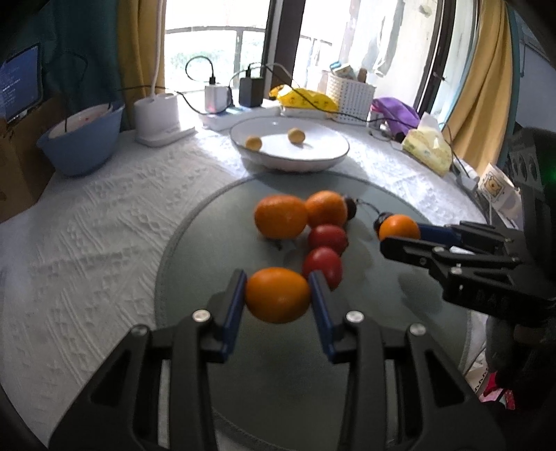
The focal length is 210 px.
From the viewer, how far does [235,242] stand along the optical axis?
18.0 cm

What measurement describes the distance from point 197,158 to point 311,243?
207mm

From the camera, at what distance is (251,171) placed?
0.872ft

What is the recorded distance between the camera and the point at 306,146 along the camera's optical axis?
1.041 feet

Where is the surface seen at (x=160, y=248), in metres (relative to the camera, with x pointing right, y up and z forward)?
(-0.101, -0.022, 0.166)

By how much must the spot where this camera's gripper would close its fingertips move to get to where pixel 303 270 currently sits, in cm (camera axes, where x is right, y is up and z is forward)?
(1.9, 0.2, 1.6)

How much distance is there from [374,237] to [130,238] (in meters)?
0.240

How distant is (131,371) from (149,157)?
30.5cm

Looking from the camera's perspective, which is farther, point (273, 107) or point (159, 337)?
point (273, 107)

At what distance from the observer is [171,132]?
12.27 inches

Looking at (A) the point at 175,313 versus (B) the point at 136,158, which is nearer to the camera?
(A) the point at 175,313

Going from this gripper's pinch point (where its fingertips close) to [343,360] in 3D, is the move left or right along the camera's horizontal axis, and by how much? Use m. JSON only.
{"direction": "right", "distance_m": 0.026}

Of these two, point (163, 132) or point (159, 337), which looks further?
point (163, 132)

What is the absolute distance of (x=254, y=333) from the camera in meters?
0.127

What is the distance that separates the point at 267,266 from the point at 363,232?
10.6cm

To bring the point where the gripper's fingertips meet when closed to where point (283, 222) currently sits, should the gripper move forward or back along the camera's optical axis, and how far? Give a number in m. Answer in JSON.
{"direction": "forward", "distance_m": 0.031}

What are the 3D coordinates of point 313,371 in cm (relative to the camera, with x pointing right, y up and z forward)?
(2.4, -9.5, 11.1)

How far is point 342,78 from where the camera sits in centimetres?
38.8

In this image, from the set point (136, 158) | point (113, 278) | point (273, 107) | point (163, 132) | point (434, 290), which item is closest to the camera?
point (113, 278)

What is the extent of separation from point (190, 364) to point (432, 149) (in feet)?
1.645

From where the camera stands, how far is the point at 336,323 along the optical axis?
7.4 centimetres

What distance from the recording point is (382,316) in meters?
0.141

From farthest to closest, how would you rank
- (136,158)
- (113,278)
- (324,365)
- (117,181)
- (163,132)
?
(163,132), (136,158), (117,181), (113,278), (324,365)

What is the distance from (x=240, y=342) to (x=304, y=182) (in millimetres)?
194

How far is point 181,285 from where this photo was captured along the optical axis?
0.472ft

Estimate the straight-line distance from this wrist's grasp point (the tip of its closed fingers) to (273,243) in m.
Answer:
0.056

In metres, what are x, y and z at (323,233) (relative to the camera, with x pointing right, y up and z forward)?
(0.037, -0.008, 0.163)
